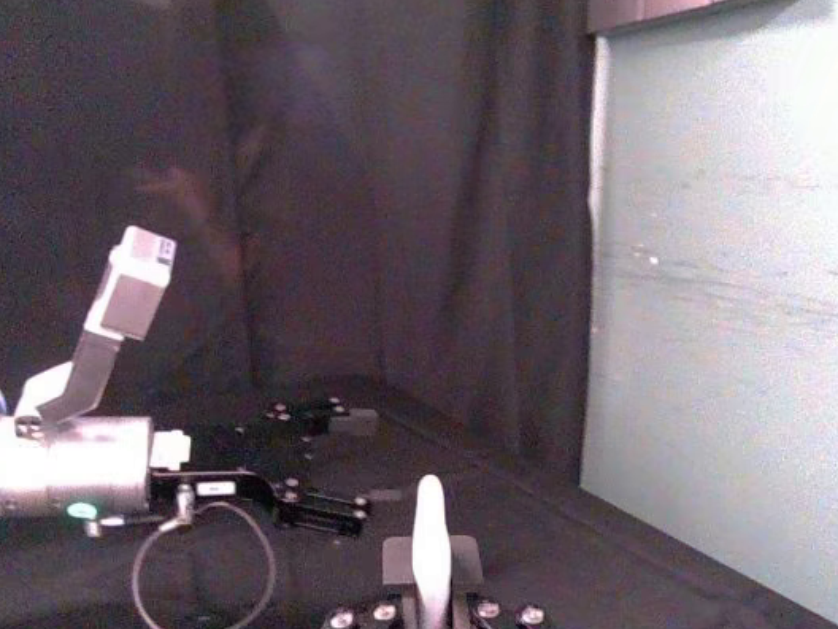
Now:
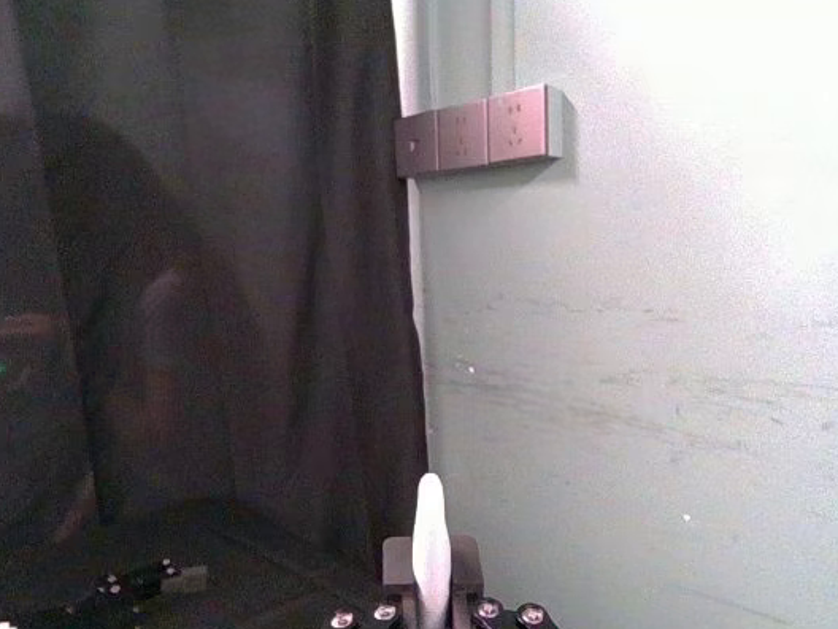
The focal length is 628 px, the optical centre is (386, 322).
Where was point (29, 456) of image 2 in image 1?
[190, 312]
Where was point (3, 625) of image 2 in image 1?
[177, 432]
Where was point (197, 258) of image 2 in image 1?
[360, 119]
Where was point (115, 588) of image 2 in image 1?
[284, 416]
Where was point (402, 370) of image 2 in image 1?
[571, 258]
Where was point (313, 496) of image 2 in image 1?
[462, 386]
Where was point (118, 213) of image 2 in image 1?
[283, 64]
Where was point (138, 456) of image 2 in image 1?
[291, 325]
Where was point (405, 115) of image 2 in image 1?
out of view
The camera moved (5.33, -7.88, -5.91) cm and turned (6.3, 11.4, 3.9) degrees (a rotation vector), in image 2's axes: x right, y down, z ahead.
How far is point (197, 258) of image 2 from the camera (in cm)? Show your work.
Match in image 1: (360, 119)
Lens distortion: small
With the camera's turn undone = (360, 119) rotated by (-6.3, -11.4, -3.9) degrees = (223, 195)
Shift in y = 195 - 258 = -63 px
Pixels from centre = 195 - 322 = -127 px
Depth = (focal length * move down - pixels from centre * move ahead) / shift = (628 * (-7.88) - (-127) * (-5.91)) / (-63) = (-4948.64 - 750.57) / (-63) = -5699.21 / (-63) = 90.5 cm
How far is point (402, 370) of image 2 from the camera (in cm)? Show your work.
Match in image 1: (571, 258)
Lens distortion: small
With the camera's turn undone = (571, 258) rotated by (-6.3, -11.4, -3.9) degrees = (438, 321)
Shift in y = 321 - 370 = -49 px
Pixels from centre = 321 - 322 = -1 px
Depth = (focal length * move down - pixels from centre * move ahead) / shift = (628 * (-7.88) - (-1) * (-5.91)) / (-49) = (-4948.64 - 5.91) / (-49) = -4954.55 / (-49) = 101.1 cm
